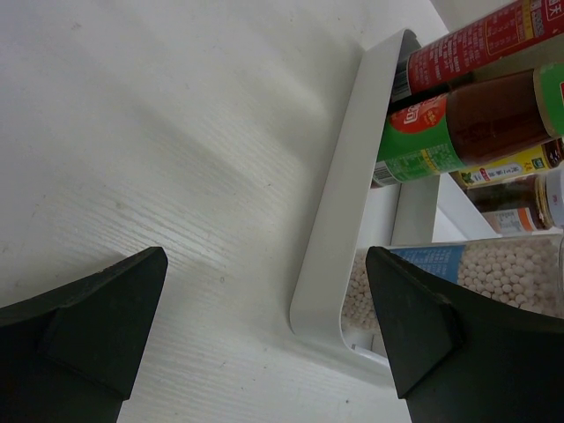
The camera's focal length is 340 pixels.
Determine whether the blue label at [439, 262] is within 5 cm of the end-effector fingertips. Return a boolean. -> false
